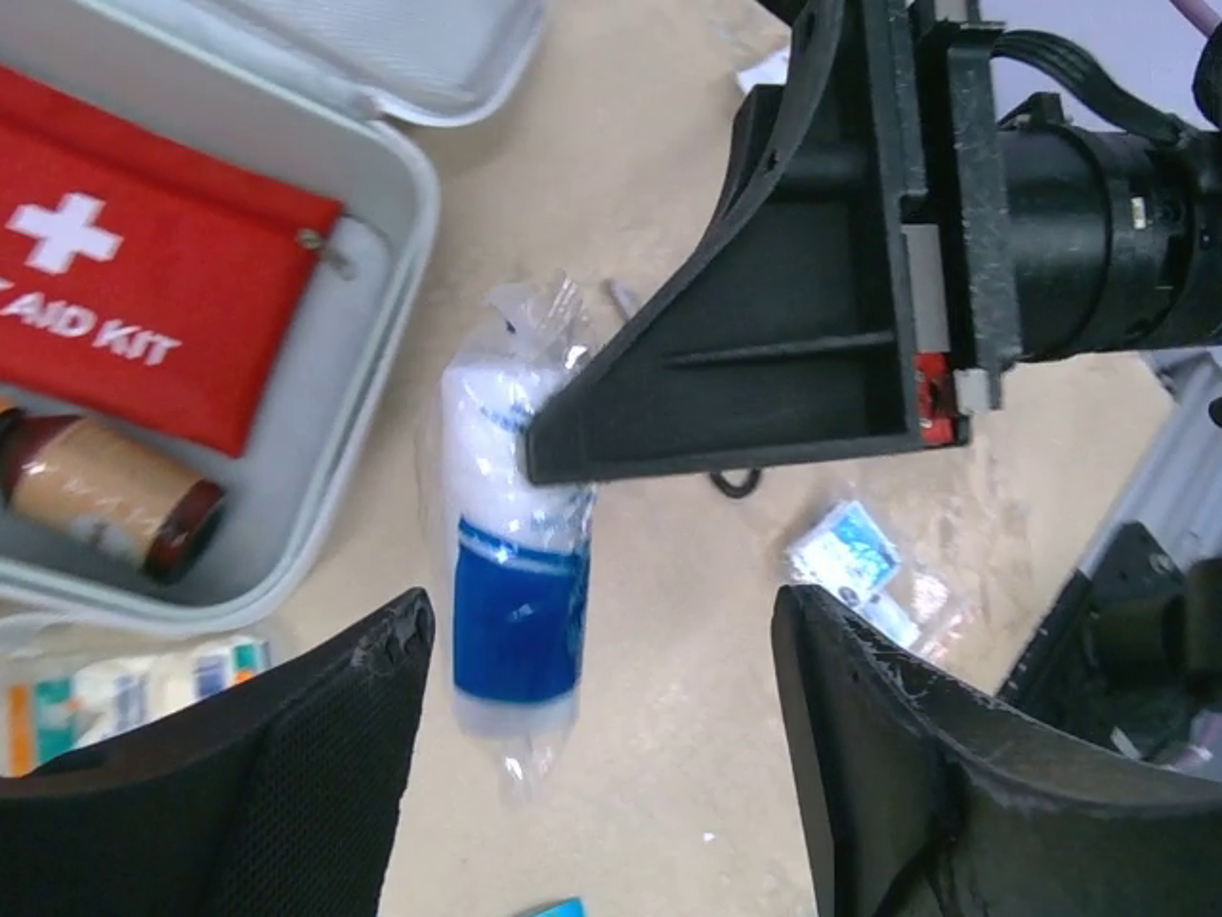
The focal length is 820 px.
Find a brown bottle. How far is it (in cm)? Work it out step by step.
Position in the image: (84, 482)
Opposite edges: (46, 525), (95, 421)
Apparent span = sqrt((95 - 46)^2 + (525 - 421)^2) = 115 px
Real span ≈ 4.3 cm
Depth = focal length * real span / apparent span = 820 * 4.3 / 115 = 30.7 cm
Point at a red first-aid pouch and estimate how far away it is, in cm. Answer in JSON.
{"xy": [73, 258], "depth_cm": 34.1}
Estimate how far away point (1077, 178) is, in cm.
18.6
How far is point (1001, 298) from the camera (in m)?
0.168
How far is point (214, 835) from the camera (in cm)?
7.6
